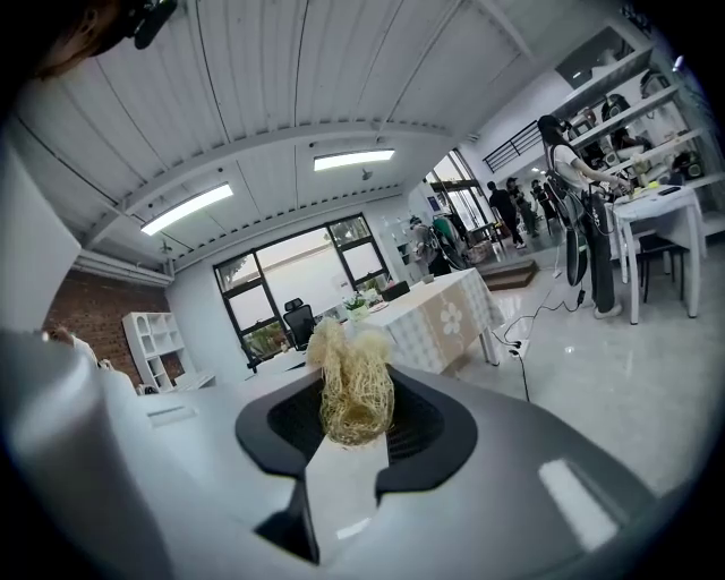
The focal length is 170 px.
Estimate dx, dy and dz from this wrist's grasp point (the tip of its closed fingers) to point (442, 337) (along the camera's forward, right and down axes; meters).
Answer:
(0.763, 0.458, 0.248)

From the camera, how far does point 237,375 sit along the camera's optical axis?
2572 mm

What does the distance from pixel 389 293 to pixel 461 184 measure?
5.822 metres

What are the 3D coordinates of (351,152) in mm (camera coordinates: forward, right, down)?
(1874, -115, -1668)

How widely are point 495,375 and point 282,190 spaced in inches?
139.12

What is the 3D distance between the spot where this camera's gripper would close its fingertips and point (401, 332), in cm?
74.1

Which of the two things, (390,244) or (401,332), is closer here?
(401,332)

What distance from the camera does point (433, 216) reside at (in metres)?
4.360

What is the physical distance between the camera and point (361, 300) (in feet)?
3.799

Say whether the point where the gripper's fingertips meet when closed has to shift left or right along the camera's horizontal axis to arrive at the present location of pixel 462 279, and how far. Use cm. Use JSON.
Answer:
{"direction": "right", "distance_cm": 64.9}

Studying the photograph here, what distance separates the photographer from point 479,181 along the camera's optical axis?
490.0cm

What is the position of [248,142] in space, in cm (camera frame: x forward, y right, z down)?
(129.1, -117.7, -147.7)

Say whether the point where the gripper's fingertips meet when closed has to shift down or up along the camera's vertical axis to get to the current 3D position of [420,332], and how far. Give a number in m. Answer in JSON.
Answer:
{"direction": "down", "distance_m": 0.202}

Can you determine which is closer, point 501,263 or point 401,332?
point 401,332

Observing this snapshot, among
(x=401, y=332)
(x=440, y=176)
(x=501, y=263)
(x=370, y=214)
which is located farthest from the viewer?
(x=440, y=176)

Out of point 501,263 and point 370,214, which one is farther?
point 370,214

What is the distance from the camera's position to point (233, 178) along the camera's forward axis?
1.708 m

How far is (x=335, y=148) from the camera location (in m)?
2.089

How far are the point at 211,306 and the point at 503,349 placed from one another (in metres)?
4.373

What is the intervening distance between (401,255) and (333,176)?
2.009m

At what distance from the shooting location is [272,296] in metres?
3.290

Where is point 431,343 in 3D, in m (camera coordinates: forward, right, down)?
(0.840, 0.372, 0.325)

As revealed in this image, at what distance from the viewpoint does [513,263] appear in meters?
2.452

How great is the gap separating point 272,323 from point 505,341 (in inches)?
146.89

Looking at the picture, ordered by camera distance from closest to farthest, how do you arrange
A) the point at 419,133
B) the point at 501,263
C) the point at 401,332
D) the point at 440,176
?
1. the point at 401,332
2. the point at 419,133
3. the point at 501,263
4. the point at 440,176

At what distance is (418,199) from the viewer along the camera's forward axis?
4.355 meters

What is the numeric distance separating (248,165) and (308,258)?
2190 mm
